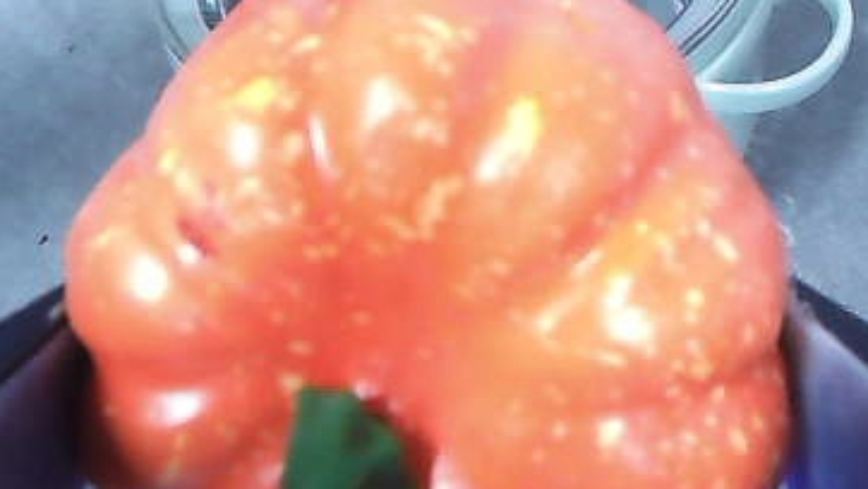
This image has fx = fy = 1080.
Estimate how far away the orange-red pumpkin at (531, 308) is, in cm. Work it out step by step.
Real size ≈ 6.5 cm
Opposite edges: (70, 308), (785, 308)
Apparent size = 785 - 70 = 715 px
Depth = focal length · real size / apparent size = 1080 · 6.5 / 715 = 9.8 cm
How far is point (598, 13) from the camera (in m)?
0.105
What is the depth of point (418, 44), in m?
0.095
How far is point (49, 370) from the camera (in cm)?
9.6
